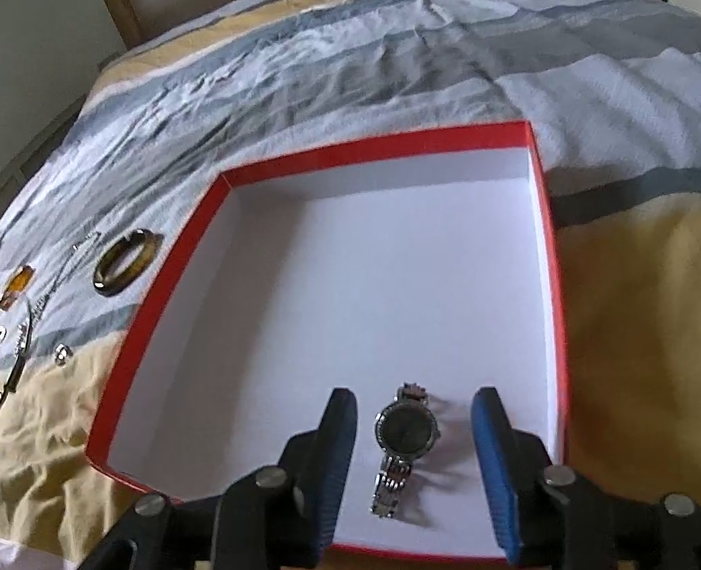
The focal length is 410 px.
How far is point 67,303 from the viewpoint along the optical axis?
13.18 inches

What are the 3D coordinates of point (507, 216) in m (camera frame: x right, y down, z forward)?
(0.083, -0.037, 0.206)

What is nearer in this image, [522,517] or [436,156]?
[522,517]

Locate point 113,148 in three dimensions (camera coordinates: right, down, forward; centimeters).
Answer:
(-46.7, -25.7, 67.2)

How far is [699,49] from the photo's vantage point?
25.3 centimetres

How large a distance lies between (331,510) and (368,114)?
32.2 cm

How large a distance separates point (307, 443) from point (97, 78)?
1.912m

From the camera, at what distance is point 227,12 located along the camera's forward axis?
1.247 meters

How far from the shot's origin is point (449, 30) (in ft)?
1.539

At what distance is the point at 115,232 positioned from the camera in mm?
392

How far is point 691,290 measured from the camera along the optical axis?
13.3 centimetres

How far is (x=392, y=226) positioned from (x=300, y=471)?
175mm

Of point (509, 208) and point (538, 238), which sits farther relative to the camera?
point (509, 208)

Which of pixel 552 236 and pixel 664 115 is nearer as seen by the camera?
pixel 552 236

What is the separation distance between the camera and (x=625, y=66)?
0.266 meters

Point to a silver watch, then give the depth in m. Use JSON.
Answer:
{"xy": [404, 444], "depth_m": 0.142}

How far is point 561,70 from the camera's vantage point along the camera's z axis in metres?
0.293

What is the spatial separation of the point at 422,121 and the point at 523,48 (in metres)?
0.182

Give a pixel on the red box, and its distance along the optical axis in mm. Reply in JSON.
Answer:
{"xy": [487, 220], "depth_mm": 209}

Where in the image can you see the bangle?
(15, 370)
